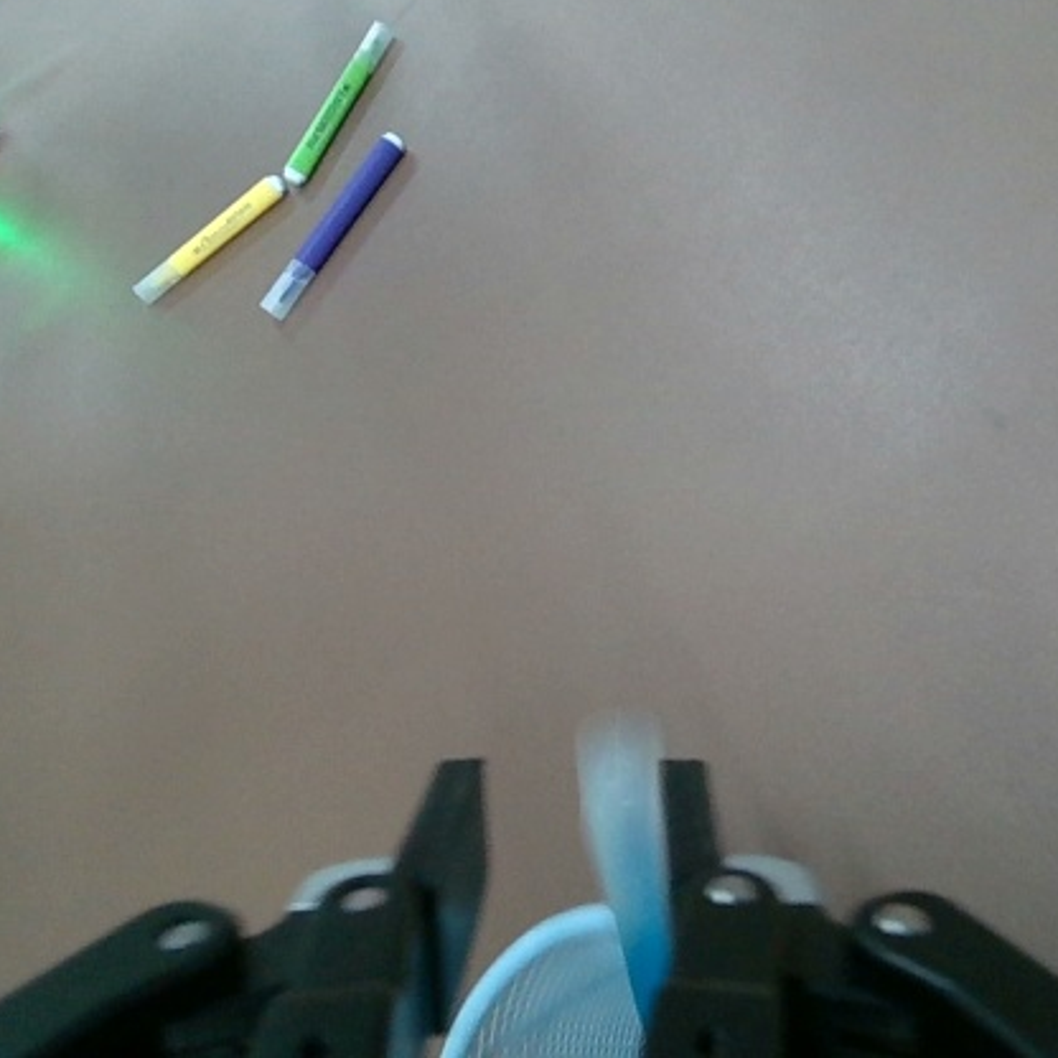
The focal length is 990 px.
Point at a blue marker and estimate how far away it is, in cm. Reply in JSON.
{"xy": [387, 153], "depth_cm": 59.6}
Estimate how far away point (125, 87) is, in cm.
93.4
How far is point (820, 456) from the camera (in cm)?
35.5
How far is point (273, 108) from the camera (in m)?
0.735
